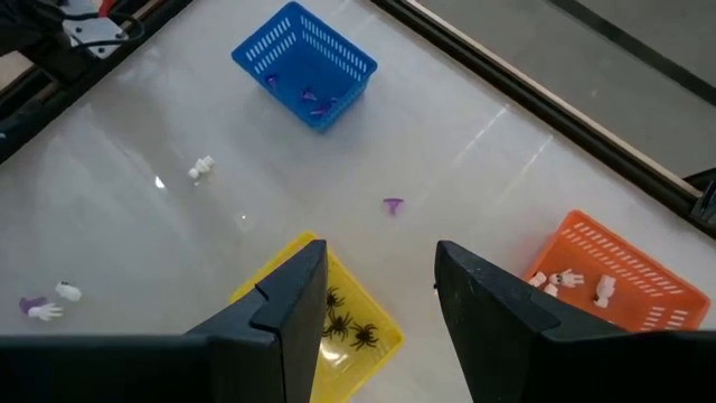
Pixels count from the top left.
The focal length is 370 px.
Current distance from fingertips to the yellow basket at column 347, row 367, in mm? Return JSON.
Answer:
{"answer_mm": 329}
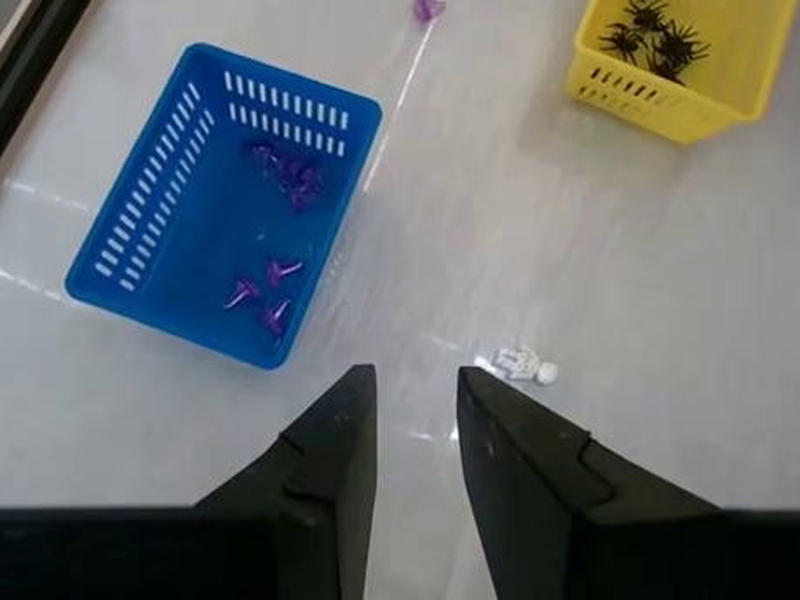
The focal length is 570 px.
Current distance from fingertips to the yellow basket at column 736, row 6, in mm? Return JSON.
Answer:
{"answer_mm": 431}
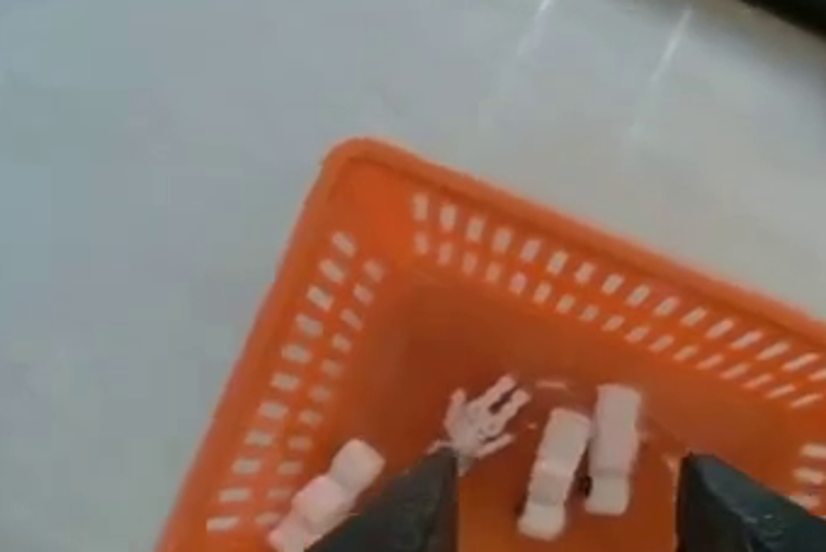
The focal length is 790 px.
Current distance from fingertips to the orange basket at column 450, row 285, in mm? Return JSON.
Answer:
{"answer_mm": 123}
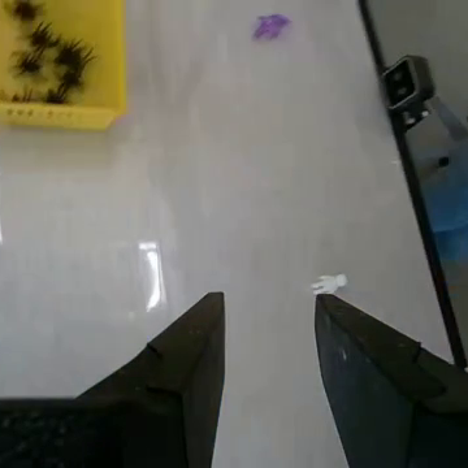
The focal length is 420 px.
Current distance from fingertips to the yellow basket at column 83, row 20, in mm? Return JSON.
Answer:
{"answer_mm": 378}
